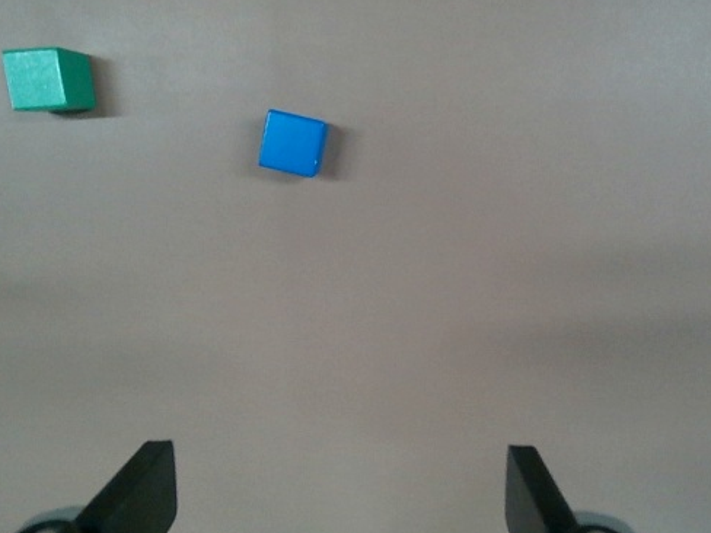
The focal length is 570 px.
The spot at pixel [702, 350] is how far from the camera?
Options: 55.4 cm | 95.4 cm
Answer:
55.4 cm
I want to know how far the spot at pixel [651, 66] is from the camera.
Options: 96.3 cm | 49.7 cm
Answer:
49.7 cm
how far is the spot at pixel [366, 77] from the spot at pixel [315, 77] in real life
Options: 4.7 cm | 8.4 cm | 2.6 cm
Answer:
4.7 cm
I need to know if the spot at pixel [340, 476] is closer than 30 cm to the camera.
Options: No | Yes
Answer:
No
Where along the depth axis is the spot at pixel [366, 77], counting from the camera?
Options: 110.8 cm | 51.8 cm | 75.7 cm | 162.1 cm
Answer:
51.8 cm
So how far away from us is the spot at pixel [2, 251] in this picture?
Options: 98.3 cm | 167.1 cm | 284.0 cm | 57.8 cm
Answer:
57.8 cm
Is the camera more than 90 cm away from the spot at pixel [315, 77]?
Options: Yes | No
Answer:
No
